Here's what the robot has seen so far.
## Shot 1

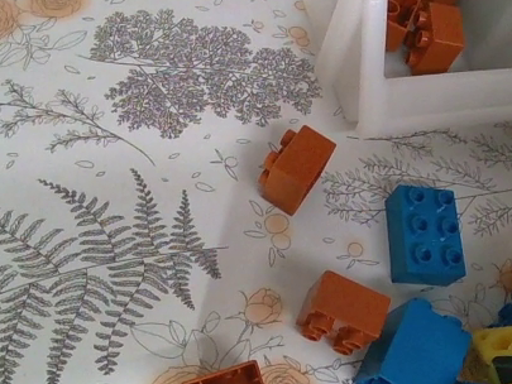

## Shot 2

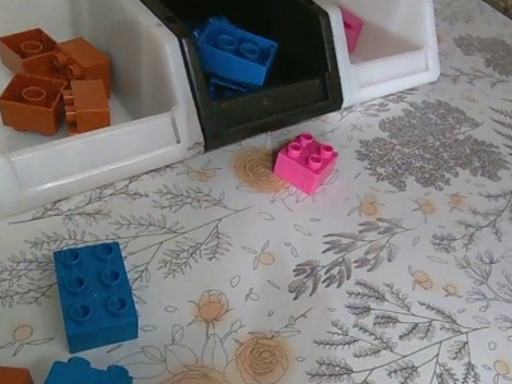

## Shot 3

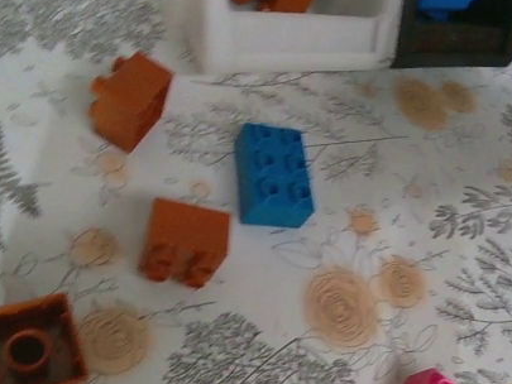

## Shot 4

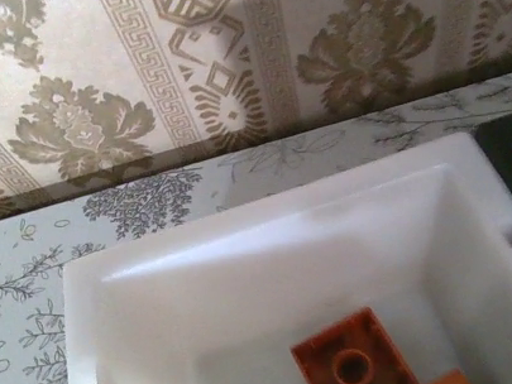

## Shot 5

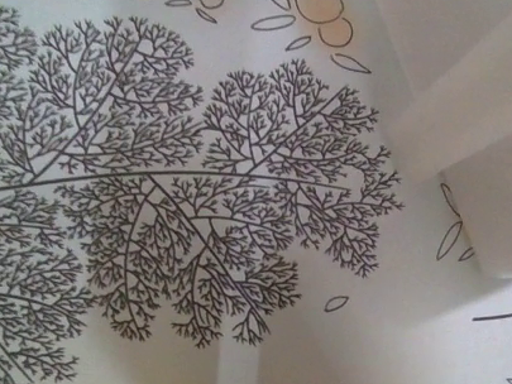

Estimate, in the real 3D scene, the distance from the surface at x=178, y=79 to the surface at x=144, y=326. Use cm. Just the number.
5.2
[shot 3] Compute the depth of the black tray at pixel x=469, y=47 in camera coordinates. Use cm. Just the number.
33.1
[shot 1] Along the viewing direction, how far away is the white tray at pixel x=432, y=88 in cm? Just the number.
25.5
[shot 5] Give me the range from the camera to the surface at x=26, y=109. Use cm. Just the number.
10.2
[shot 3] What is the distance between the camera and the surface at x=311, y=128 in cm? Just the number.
29.0
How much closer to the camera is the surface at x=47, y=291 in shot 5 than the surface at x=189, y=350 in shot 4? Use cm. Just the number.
8.7
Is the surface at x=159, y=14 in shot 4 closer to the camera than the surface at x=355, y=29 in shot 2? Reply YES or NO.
YES.
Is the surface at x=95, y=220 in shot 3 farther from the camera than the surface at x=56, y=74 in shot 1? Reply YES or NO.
NO.
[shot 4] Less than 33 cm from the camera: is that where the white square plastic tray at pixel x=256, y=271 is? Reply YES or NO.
YES.
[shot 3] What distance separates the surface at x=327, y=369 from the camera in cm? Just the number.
21.5
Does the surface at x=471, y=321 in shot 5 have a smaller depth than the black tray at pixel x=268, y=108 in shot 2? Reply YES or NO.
YES.
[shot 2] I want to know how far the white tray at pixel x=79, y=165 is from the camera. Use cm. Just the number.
26.5
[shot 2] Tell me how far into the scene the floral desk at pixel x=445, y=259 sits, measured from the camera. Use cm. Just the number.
31.6
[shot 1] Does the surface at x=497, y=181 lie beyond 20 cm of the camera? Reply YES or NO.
YES.
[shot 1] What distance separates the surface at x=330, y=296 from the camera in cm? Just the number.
20.6
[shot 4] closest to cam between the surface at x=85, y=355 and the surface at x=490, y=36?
surface at x=85, y=355
